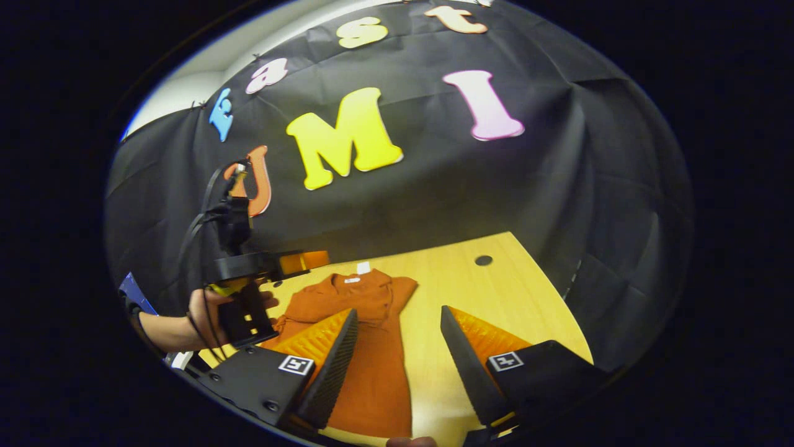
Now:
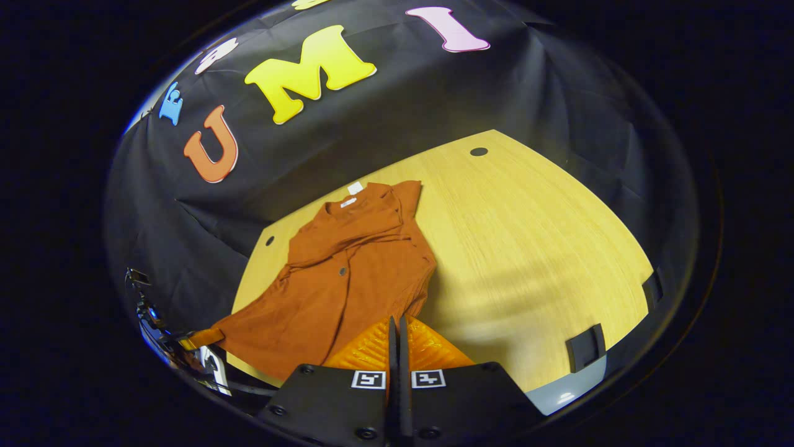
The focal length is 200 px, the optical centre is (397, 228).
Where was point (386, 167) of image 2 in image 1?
[397, 255]
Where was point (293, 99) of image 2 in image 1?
[324, 169]
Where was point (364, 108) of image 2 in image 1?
[386, 196]
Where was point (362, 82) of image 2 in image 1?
[388, 167]
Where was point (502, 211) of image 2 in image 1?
hidden
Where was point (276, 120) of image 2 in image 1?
[307, 185]
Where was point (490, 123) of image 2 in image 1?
[507, 224]
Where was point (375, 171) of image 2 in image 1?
[386, 256]
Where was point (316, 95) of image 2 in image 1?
[345, 172]
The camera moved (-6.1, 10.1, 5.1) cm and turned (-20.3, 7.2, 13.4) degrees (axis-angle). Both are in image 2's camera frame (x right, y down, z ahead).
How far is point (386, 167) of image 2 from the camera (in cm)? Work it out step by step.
Match in image 1: (397, 255)
Lens distortion: too large to triangulate
Depth: about 68.3 cm
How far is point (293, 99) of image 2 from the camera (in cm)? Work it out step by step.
Match in image 1: (324, 169)
Lens distortion: too large to triangulate
Depth: about 41.9 cm
